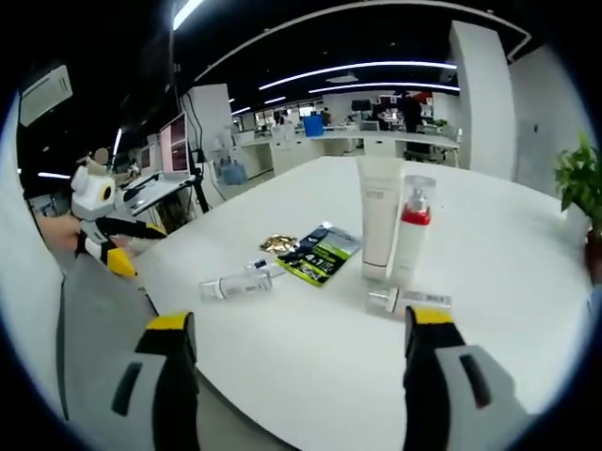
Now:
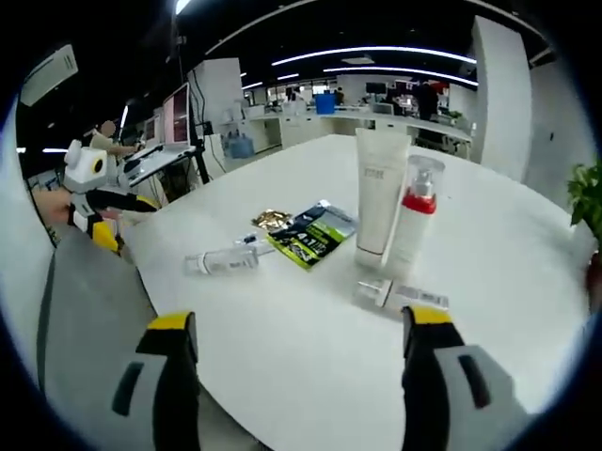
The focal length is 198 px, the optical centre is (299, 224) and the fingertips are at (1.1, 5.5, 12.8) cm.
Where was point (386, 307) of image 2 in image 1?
[395, 312]
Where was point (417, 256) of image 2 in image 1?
[416, 262]
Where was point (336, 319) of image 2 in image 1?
[351, 328]
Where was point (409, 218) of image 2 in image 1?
[408, 231]
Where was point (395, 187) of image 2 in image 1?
[394, 205]
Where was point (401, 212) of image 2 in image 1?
[400, 227]
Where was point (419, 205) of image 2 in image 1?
[415, 218]
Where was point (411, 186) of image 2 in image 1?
[408, 202]
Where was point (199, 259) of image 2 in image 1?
[215, 285]
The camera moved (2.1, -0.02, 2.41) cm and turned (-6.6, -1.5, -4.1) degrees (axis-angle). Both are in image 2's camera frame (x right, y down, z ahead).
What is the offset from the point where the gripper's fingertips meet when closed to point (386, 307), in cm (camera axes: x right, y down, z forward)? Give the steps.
Match in image 1: (395, 312)
Lens distortion: too large to triangulate
Estimated depth ≈ 20.5 cm
Right of the camera ≈ 10.5 cm
Down from the camera ≈ 9.9 cm
Offset = (right, down, depth) − fingertips = (10.5, 9.9, 20.5) − (1.1, 5.5, 12.8) = (9.4, 4.4, 7.7) cm
Between the fingers? no
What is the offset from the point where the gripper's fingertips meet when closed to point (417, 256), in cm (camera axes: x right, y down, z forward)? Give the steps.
Match in image 1: (416, 262)
Lens distortion: too large to triangulate
Estimated depth ≈ 19.8 cm
Right of the camera ≈ 13.7 cm
Down from the camera ≈ 3.7 cm
Offset = (right, down, depth) − fingertips = (13.7, 3.7, 19.8) − (1.1, 5.5, 12.8) = (12.6, -1.8, 7.0) cm
Between the fingers? no
